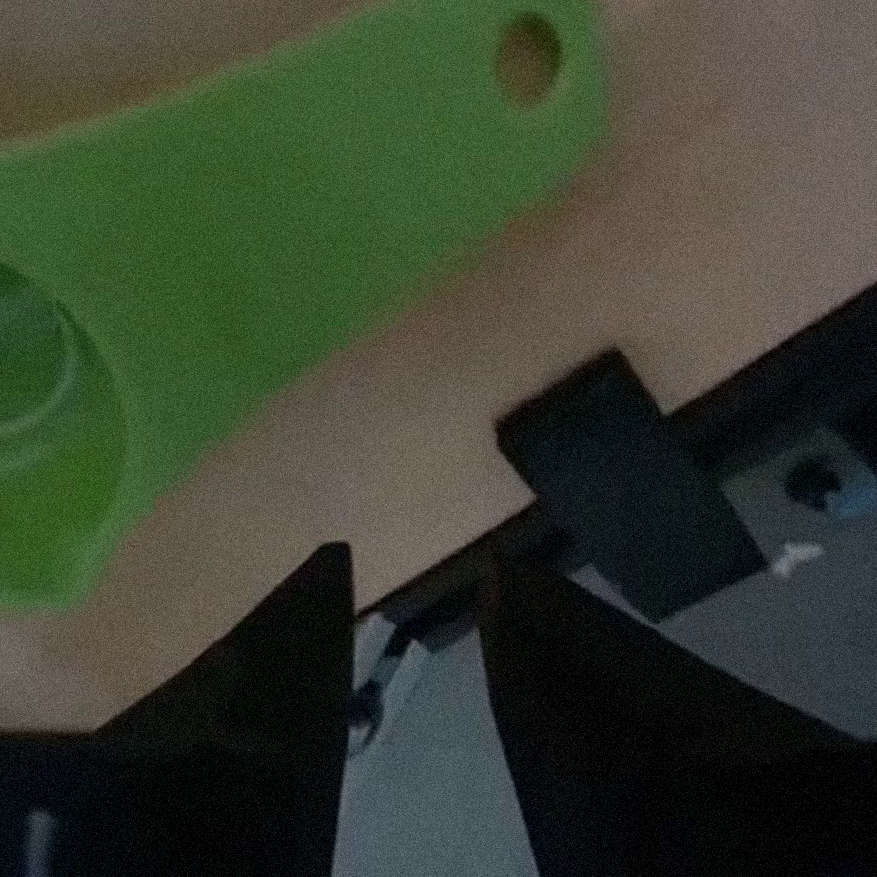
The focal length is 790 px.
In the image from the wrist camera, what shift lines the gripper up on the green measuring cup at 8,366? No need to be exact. left: 67 mm, up: 23 mm
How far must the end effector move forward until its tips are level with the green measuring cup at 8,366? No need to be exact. 29 mm
